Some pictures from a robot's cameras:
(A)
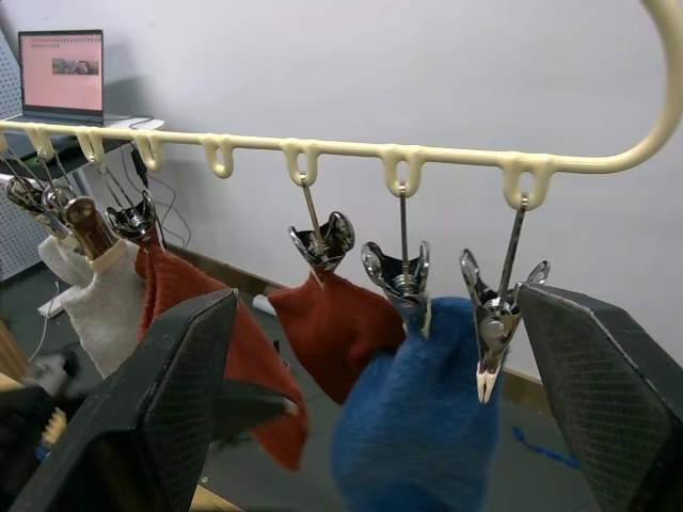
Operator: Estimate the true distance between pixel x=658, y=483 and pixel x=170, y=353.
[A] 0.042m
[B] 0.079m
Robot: [B]
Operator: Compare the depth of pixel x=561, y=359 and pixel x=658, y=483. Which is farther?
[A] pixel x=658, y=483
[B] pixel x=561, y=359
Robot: [B]
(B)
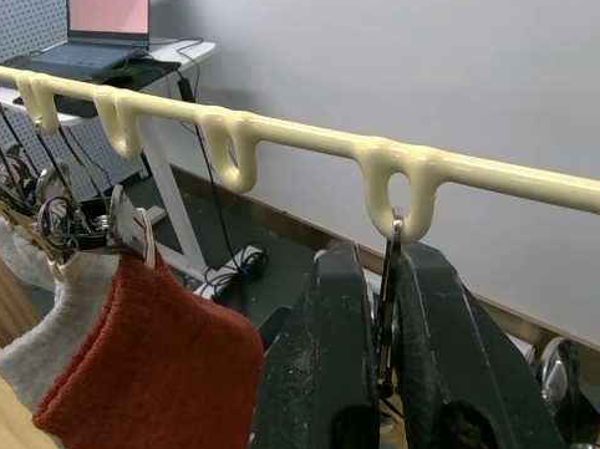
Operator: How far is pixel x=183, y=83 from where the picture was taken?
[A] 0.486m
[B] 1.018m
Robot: [B]
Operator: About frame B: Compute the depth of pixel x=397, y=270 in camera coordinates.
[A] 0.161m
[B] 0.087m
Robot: [B]
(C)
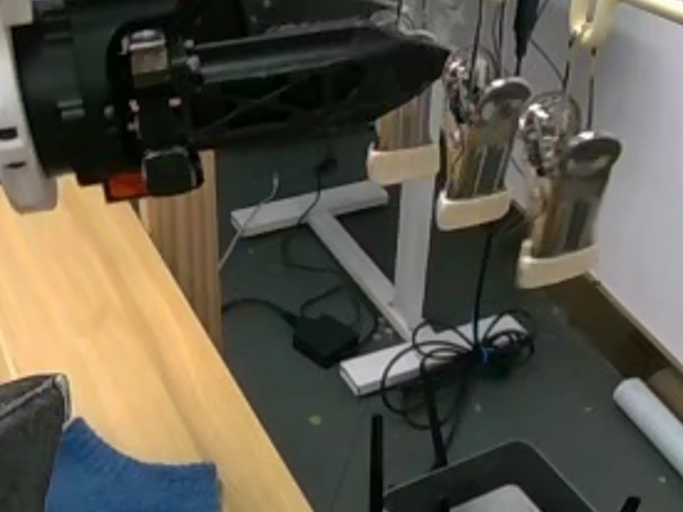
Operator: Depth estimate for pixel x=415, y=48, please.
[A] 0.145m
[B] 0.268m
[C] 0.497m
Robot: [B]
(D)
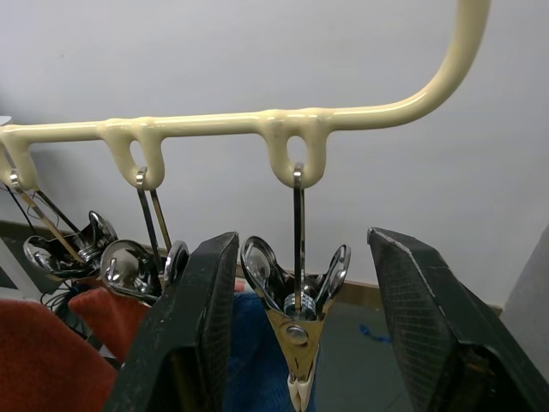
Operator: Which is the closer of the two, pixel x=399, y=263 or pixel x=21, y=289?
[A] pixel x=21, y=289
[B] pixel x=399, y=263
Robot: [B]
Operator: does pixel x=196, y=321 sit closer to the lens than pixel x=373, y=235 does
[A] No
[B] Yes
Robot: [B]
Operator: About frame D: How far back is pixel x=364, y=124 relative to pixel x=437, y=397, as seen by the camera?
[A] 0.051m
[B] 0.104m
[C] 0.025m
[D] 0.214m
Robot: [A]
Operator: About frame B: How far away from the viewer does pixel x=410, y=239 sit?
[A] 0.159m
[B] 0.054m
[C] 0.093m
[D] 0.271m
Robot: [C]
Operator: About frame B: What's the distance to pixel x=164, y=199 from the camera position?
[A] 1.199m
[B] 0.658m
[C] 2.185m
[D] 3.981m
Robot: [A]
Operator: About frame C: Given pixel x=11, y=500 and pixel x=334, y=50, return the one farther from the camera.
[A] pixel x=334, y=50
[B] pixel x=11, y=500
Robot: [A]
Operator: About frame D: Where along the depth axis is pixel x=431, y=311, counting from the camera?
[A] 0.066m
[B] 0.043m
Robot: [A]
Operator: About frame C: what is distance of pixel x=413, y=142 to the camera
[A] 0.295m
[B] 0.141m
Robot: [A]
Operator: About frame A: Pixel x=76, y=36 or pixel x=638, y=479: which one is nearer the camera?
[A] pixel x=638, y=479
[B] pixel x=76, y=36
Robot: [A]
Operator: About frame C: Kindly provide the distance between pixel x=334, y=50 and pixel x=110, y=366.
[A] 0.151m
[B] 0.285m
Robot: [B]
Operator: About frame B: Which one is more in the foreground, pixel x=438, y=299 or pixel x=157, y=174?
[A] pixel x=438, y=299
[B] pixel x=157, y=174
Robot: [A]
